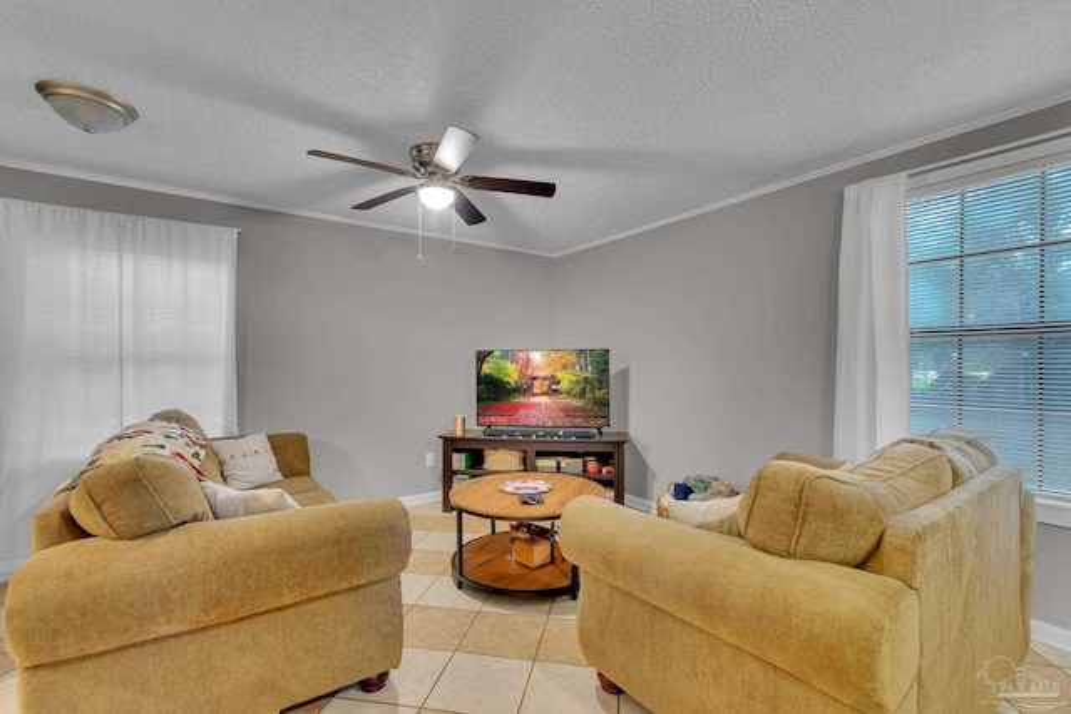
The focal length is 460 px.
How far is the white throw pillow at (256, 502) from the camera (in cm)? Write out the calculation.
Opposite edges: (204, 496), (299, 507)
Actual size ≈ 33.7 cm
Apparent size = sqrt((299 - 204)^2 + (507 - 496)^2) = 96 px
Depth = focal length * actual size / apparent size = 460 * 33.7 / 96 = 161.5 cm
